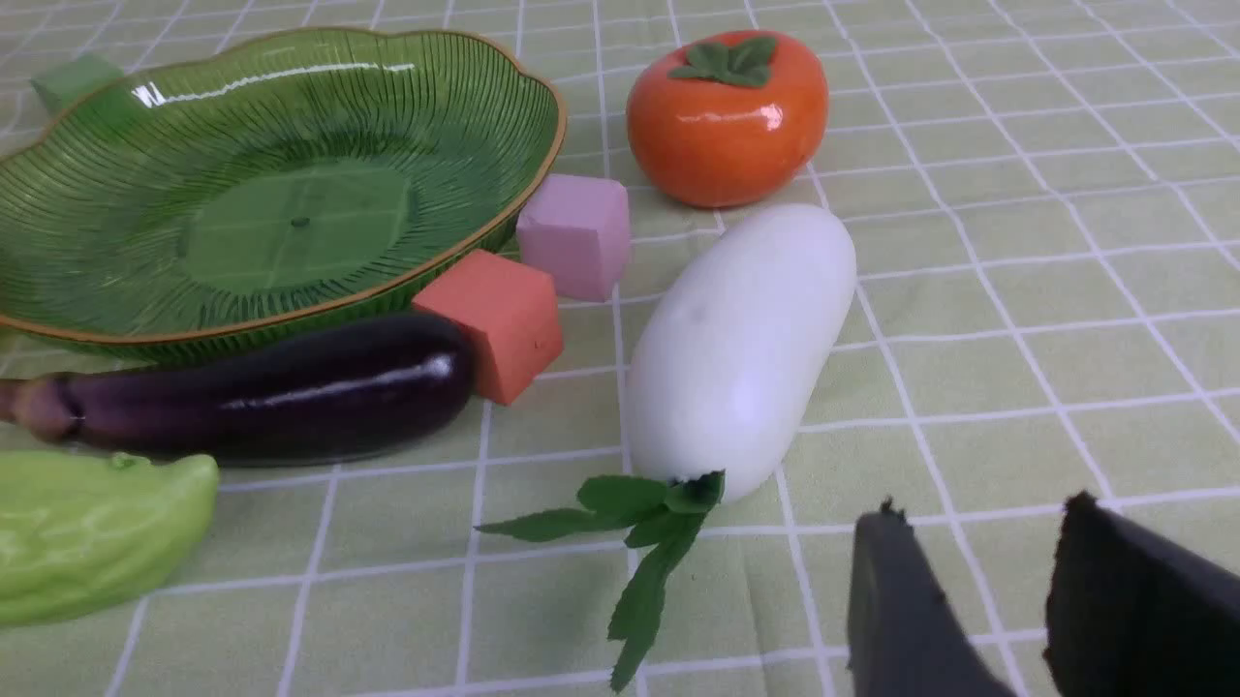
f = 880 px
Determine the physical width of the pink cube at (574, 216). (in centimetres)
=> 4.7 centimetres
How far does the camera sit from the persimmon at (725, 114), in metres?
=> 0.349 metres
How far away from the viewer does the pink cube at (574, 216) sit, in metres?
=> 0.331 metres
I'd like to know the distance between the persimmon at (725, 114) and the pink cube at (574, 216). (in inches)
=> 2.9 inches
